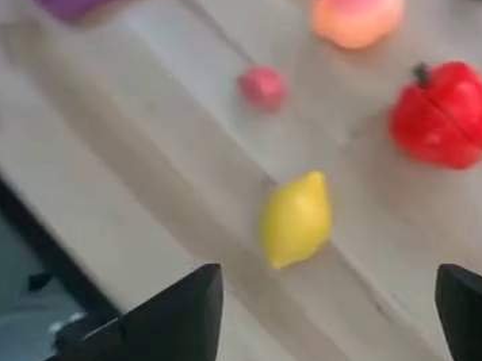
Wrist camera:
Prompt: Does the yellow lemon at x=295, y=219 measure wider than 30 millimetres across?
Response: yes

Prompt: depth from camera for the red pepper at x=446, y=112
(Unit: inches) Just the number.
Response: 9.4

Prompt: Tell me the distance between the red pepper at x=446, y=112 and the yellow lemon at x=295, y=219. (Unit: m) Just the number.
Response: 0.103

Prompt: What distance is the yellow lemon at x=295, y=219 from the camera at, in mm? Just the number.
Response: 258

